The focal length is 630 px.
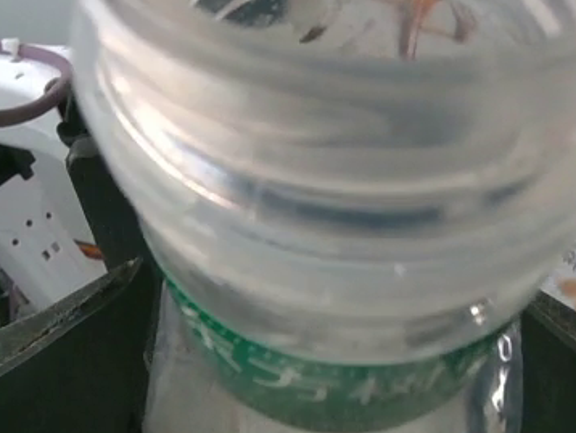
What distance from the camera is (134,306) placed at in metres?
0.14

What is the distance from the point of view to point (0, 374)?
8.4cm

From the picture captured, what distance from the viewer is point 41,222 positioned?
0.53 m

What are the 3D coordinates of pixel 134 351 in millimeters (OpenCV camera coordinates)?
(-32, 28, 135)

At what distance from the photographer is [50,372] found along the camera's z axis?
95mm

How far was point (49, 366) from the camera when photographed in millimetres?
95

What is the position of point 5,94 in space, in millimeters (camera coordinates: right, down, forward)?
(-158, -69, 360)

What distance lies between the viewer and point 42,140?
0.36m

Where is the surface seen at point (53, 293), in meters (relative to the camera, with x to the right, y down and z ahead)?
(-0.197, 0.065, 0.545)

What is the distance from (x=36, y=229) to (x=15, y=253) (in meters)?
0.03

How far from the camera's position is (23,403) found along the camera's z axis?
3.41 inches

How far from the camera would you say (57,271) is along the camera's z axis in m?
0.55

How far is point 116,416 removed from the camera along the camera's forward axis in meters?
0.13
